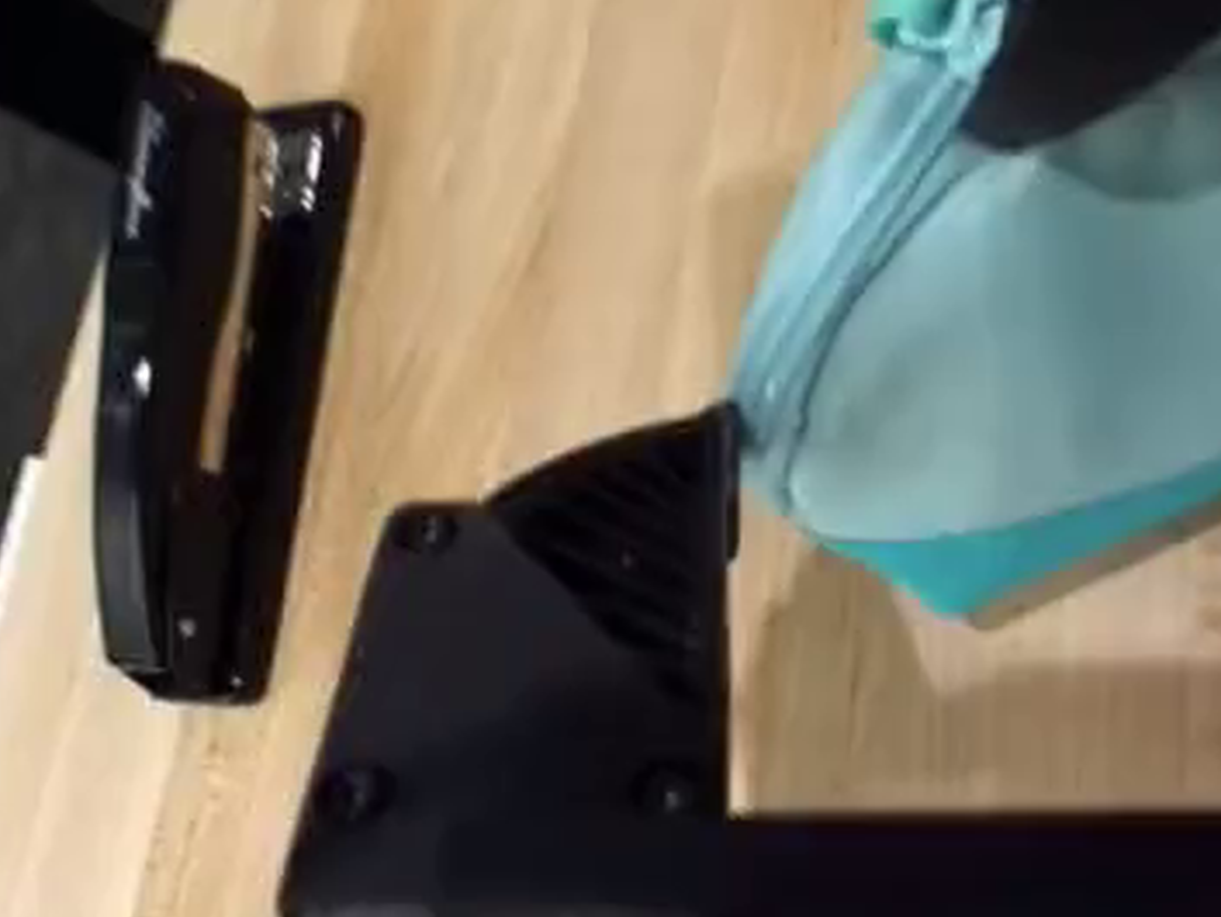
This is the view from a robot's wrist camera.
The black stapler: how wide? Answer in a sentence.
In reality, the black stapler is 2.4 inches wide.
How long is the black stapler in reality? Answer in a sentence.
The real-world length of the black stapler comes to approximately 6.6 inches.
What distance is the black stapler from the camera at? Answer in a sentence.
From the viewpoint of this photo, the black stapler is 13.9 inches away.
